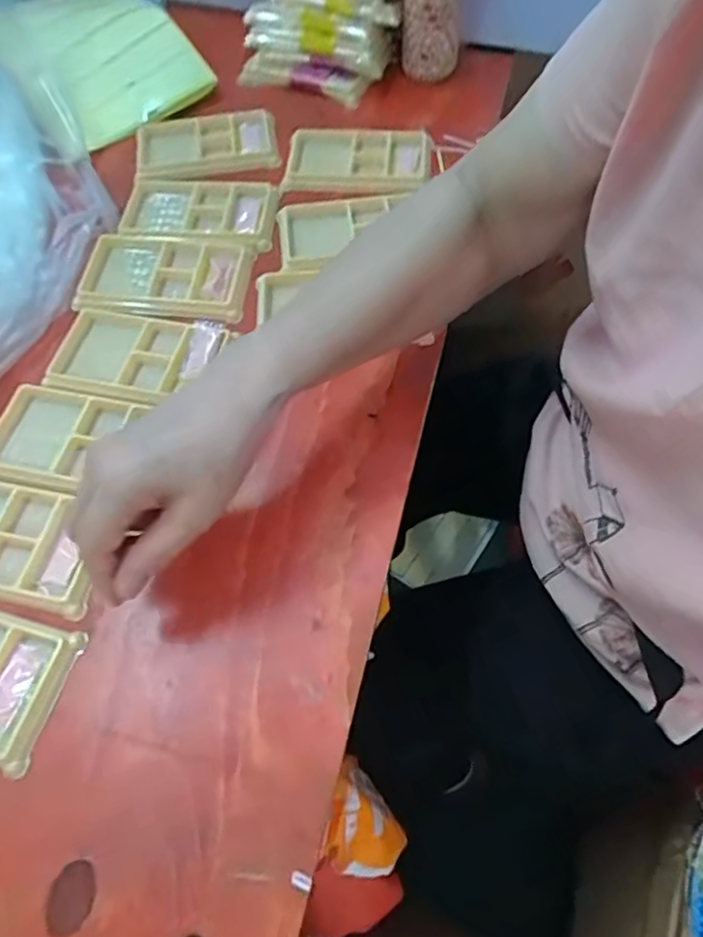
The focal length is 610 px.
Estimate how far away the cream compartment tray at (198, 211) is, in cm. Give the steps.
Opposite edges: (129, 198), (275, 219)
True span ≈ 13.2 cm
Apparent span = sqrt((275 - 129)^2 + (219 - 198)^2) = 148 px
Depth = focal length * true span / apparent span = 610 * 13.2 / 148 = 54.4 cm
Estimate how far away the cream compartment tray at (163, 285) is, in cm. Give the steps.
Opposite edges: (83, 270), (248, 286)
True span ≈ 13.8 cm
Apparent span = sqrt((248 - 83)^2 + (286 - 270)^2) = 166 px
Depth = focal length * true span / apparent span = 610 * 13.8 / 166 = 50.7 cm
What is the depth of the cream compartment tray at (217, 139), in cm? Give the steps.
Opposite edges: (135, 155), (276, 138)
True span ≈ 13.8 cm
Apparent span = sqrt((276 - 135)^2 + (155 - 138)^2) = 142 px
Depth = focal length * true span / apparent span = 610 * 13.8 / 142 = 59.3 cm
